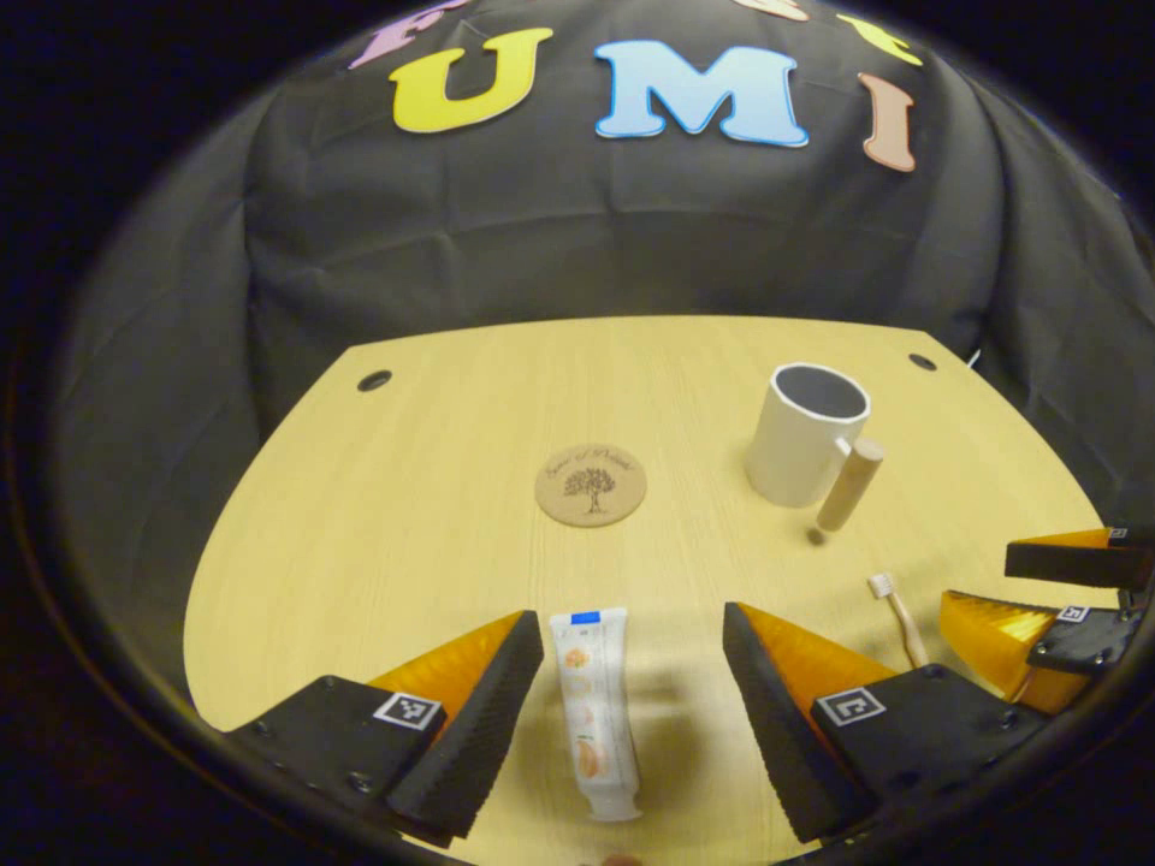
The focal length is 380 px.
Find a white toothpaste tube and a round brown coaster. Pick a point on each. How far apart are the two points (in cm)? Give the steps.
White toothpaste tube: pixel (587, 633), depth ≈ 21.3 cm
Round brown coaster: pixel (592, 482), depth ≈ 32.8 cm
Offset in the image plane ≈ 9.6 cm
Depth offset = 32.8 − 21.3 = 11.5 cm
Distance = √(offset in the image plane² + depth offset²) = √(9.6² + 11.5²) = 15.0 cm
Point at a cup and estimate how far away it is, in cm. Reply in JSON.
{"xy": [811, 458], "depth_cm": 27.3}
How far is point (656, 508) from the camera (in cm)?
31.3
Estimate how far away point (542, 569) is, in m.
0.262
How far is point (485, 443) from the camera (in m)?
0.372
